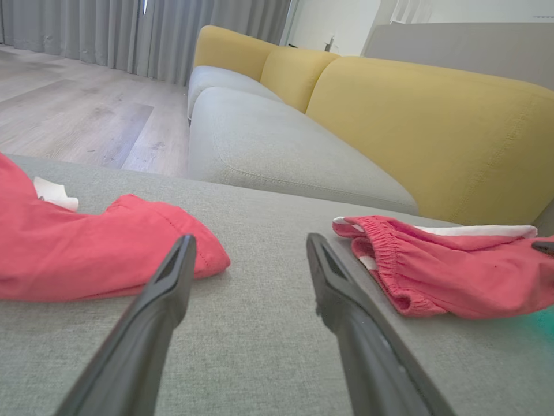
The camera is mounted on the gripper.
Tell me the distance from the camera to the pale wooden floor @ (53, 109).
I'd say 142.7 centimetres.
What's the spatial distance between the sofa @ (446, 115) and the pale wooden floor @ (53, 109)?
I'd say 180.4 centimetres.
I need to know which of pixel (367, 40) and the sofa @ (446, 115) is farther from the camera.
pixel (367, 40)
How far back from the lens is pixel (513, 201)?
Its depth is about 74.2 centimetres.
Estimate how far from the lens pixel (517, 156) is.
Looks like 67.4 centimetres.
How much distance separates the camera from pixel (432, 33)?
I'd say 130.6 centimetres.
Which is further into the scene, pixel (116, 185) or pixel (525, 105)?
Pixel (525, 105), it's more distant.
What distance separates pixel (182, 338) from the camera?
Around 16.1 centimetres.
